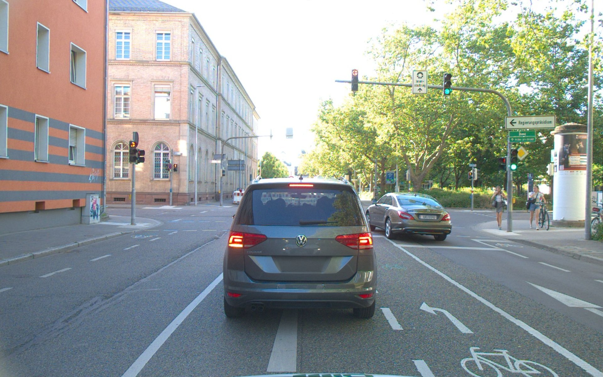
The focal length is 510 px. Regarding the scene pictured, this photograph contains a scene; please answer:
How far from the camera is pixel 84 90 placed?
1883cm

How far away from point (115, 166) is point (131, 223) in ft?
62.7

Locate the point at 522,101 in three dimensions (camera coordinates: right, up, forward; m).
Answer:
(20.11, 7.38, 47.11)

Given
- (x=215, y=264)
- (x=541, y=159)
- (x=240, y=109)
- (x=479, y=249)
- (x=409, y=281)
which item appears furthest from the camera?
(x=240, y=109)

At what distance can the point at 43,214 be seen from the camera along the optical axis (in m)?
16.4

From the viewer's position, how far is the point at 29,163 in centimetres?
1517

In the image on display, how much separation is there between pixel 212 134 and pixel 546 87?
29847 millimetres

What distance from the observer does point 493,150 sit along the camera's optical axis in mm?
48446

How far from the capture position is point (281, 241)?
5262 millimetres

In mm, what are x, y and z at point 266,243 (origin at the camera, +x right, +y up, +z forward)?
(-414, -577, 5272)

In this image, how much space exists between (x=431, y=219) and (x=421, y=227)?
431mm

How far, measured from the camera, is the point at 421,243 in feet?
48.2

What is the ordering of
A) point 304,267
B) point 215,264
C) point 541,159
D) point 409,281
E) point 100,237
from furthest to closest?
point 541,159 → point 100,237 → point 215,264 → point 409,281 → point 304,267

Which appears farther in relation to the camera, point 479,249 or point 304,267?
point 479,249

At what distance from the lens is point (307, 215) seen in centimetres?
544

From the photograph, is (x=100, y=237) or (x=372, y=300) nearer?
(x=372, y=300)

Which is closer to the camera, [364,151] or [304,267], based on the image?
[304,267]

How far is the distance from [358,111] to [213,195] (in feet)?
68.7

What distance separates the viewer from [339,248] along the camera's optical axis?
5297mm

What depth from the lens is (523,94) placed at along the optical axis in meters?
46.9

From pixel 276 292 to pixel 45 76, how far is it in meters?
14.1

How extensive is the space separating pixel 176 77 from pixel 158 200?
8848mm

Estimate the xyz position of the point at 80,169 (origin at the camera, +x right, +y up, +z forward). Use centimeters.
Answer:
(-829, 55, 1859)
